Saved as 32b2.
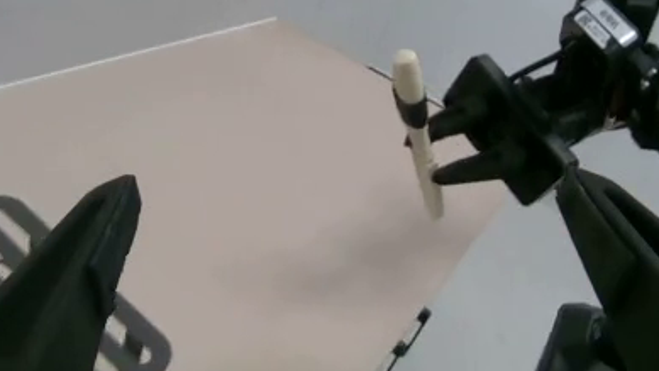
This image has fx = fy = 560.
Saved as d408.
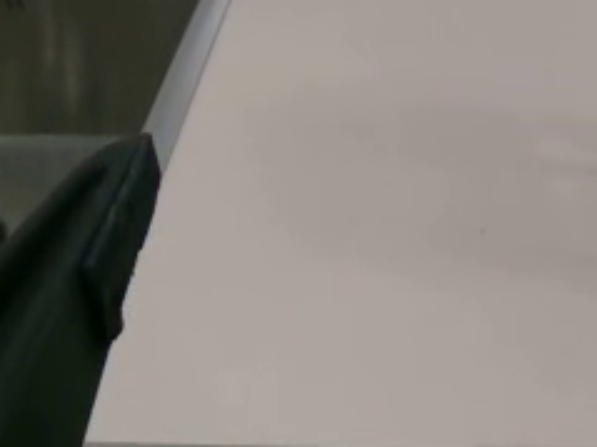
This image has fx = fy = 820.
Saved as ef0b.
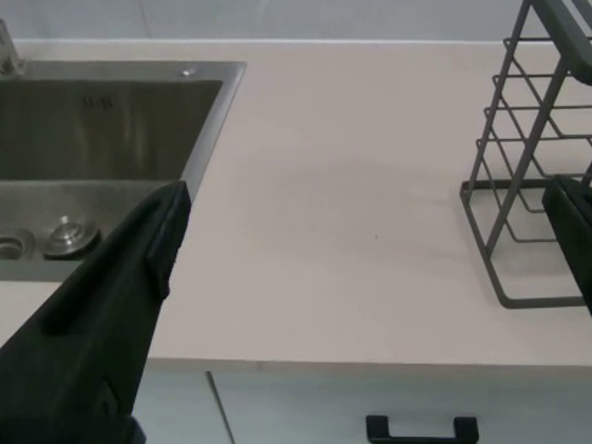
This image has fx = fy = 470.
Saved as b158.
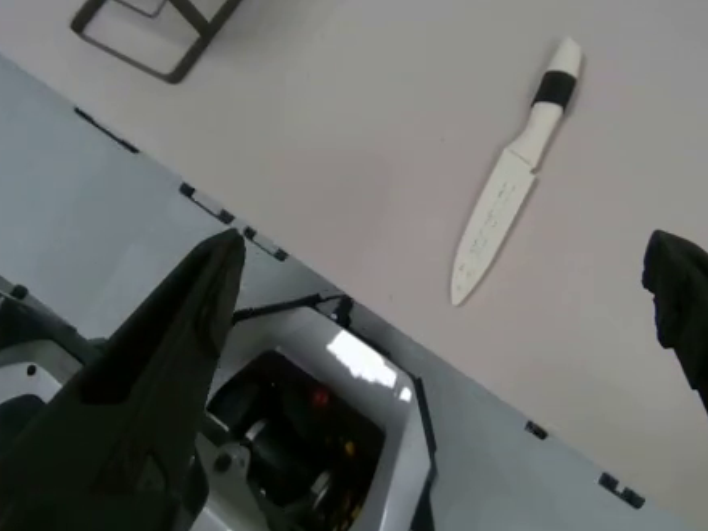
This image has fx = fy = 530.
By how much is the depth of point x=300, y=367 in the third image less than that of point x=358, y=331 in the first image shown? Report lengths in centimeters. 24 cm
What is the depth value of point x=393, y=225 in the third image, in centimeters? 42 cm
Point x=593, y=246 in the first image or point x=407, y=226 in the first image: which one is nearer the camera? point x=593, y=246 in the first image
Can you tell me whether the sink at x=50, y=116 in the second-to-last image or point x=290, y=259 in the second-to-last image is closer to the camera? point x=290, y=259 in the second-to-last image
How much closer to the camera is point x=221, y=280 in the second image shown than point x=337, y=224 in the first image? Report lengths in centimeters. 30 cm
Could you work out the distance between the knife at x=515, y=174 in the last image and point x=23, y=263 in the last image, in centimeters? 145 cm
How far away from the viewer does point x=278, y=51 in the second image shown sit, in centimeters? 55 cm
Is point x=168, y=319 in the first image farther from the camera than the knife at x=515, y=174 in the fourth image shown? yes
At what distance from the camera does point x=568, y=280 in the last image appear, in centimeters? 31 cm
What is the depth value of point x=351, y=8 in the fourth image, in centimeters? 37 cm
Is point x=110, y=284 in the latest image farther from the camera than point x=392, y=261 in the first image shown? yes
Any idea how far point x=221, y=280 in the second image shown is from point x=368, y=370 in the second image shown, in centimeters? 9 cm
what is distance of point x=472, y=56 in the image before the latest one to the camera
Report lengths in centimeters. 69 cm
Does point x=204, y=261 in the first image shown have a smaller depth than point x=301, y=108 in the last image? no
